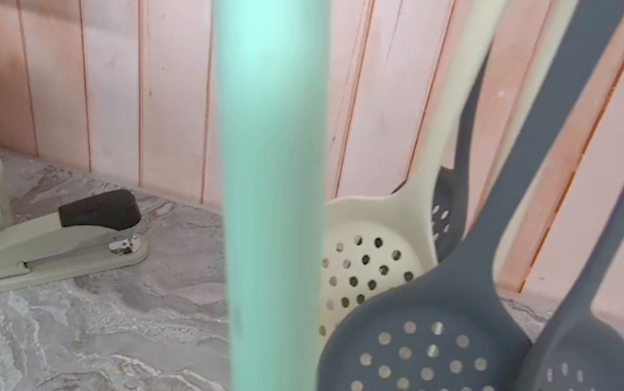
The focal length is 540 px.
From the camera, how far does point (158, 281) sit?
478 millimetres

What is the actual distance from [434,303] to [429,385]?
36 millimetres

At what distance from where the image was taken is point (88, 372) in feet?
1.291

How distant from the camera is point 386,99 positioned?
0.505m

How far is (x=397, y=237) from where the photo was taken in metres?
0.298

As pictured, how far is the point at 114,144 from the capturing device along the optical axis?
600mm

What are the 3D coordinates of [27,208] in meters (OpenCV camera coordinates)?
(-0.288, 0.013, 0.522)

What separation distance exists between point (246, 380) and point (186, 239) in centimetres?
49.1

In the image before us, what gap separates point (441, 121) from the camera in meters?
0.234

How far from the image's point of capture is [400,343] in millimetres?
253

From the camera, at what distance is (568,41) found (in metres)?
0.184

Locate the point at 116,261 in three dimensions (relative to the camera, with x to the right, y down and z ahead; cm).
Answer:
(-18.0, 5.6, 47.8)

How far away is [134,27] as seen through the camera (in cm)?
53.3

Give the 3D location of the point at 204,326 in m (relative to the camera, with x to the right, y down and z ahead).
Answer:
(-0.093, 0.103, 0.447)
